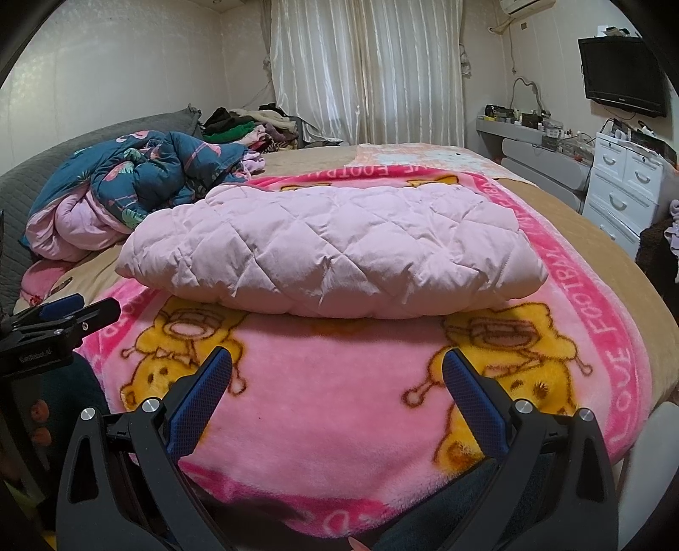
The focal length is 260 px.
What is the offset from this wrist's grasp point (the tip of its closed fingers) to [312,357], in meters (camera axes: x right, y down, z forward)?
(-0.027, 0.044, 0.129)

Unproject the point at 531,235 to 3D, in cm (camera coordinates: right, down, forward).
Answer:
(39.2, -8.9, 41.8)

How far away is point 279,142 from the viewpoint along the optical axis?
225.1cm

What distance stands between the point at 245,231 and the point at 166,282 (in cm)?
13.3

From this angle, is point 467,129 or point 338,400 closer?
point 338,400

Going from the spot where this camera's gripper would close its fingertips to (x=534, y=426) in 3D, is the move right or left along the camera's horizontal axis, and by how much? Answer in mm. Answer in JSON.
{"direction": "right", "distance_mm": 58}

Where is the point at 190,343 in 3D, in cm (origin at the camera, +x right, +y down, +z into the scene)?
(-18.2, 8.1, 27.8)

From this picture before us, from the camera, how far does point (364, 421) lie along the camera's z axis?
0.656ft

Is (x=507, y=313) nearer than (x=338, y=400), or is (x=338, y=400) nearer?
(x=338, y=400)

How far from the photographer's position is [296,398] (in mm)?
223

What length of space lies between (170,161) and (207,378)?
1.058 m

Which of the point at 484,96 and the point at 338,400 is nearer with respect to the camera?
the point at 338,400

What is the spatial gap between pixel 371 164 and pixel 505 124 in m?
1.799

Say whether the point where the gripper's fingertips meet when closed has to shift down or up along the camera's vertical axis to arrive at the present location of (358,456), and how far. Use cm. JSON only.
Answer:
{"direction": "down", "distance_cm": 10.8}

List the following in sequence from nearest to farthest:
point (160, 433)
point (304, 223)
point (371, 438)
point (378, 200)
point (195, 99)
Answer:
point (160, 433) → point (371, 438) → point (304, 223) → point (378, 200) → point (195, 99)

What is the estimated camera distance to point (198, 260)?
281mm

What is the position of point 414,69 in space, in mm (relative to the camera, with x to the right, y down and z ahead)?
(818, -2227, 2020)

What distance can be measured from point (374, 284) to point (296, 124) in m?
2.726

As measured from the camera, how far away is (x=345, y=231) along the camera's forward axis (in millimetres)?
276

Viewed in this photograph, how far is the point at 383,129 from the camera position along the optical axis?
2.480 m

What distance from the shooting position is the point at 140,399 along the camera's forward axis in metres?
0.226

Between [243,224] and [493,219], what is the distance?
29.9cm

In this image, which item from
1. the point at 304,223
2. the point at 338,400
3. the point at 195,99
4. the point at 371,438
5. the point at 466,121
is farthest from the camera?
the point at 466,121

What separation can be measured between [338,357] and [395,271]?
4.01 inches

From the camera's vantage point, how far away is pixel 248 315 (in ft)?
1.030

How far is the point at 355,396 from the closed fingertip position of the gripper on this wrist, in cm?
11.5

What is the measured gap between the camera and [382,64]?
2026 mm
